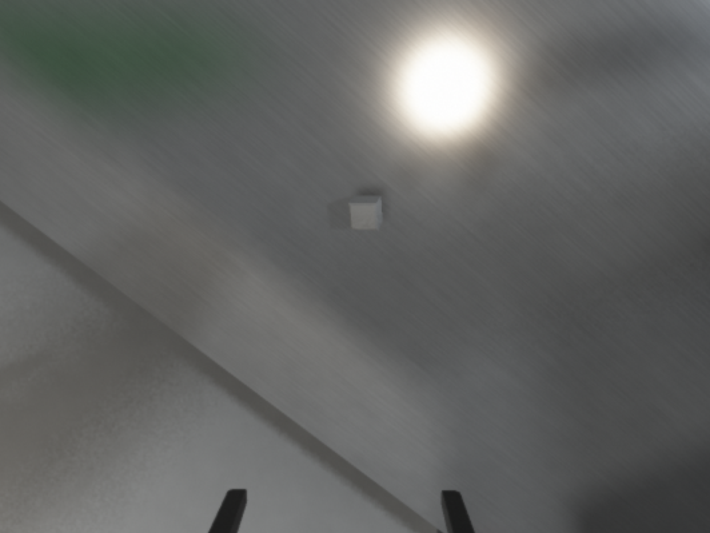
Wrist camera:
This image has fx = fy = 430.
(1) For the surface at (x=256, y=454) and the cube at (x=366, y=211), how much farther from the camera is the first? Roughly is fine.
Solution: Approximately 16 inches.
(2) Based on this photo, what's the distance between the surface at (x=256, y=454) and the cube at (x=366, y=211)? Roughly is fine.
Solution: Approximately 22 inches.
(3) Which object lies further away from the lens, the surface at (x=298, y=7) or the surface at (x=390, y=461)?
Solution: The surface at (x=390, y=461).
(4) Is it the case that the surface at (x=390, y=373) lies farther from the camera than the surface at (x=503, y=80)?
Solution: Yes.
(5) Checking: how far is the surface at (x=298, y=7) from the surface at (x=390, y=461)? Roughly is fine.
Solution: Approximately 15 inches.
